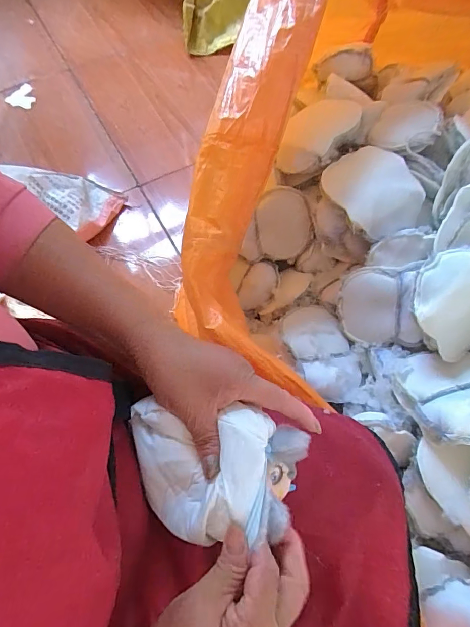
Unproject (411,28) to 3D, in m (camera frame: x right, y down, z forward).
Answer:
(0.359, -0.580, 0.776)

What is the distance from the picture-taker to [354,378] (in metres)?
0.65

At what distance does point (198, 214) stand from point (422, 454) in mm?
479

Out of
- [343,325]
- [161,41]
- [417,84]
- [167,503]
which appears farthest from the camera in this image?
[161,41]

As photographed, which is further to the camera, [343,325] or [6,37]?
[6,37]

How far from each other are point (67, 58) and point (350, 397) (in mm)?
1407

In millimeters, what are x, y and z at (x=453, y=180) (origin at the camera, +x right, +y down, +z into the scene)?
(364, -221, 635)

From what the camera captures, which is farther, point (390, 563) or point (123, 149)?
point (123, 149)

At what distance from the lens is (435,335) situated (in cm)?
55.1

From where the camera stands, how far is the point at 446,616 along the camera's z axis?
1.557 ft

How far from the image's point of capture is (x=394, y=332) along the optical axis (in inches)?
25.44

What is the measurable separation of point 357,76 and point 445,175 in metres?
0.38

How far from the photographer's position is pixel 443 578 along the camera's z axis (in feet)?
1.64

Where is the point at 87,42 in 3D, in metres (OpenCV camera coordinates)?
(-0.502, -0.925, 1.303)

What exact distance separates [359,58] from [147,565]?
0.98 m

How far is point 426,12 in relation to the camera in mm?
723

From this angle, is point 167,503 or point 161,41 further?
point 161,41

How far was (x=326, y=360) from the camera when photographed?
661mm

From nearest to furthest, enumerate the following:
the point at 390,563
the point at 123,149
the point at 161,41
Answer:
the point at 390,563 → the point at 123,149 → the point at 161,41

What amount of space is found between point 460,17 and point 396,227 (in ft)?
1.43

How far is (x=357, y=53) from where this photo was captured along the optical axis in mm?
824

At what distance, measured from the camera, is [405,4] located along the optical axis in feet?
2.33

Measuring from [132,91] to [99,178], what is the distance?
0.35 metres
